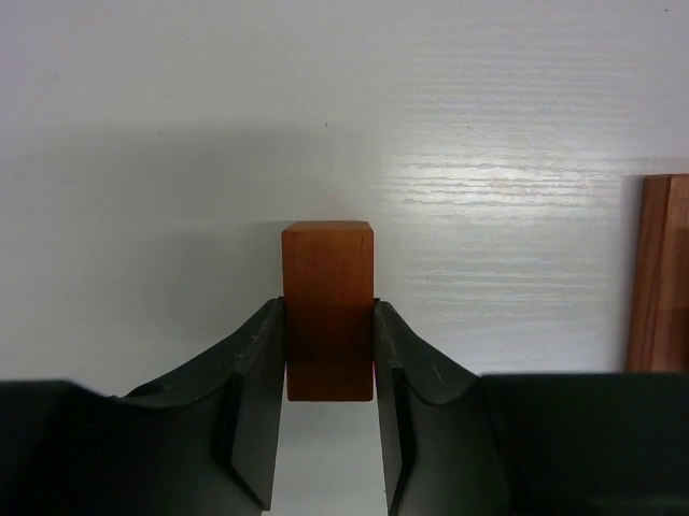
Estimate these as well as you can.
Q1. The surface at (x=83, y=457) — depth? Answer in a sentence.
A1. From the lens, the surface at (x=83, y=457) is about 0.041 meters away.

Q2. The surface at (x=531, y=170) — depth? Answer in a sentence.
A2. From the lens, the surface at (x=531, y=170) is about 0.165 meters away.

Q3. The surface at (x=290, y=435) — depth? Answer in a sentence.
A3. From the lens, the surface at (x=290, y=435) is about 0.184 meters away.

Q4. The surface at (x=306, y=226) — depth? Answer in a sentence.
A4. From the lens, the surface at (x=306, y=226) is about 0.142 meters away.

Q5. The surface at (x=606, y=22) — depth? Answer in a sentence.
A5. From the lens, the surface at (x=606, y=22) is about 0.157 meters away.

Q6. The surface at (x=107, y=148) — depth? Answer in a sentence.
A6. From the lens, the surface at (x=107, y=148) is about 0.166 meters away.

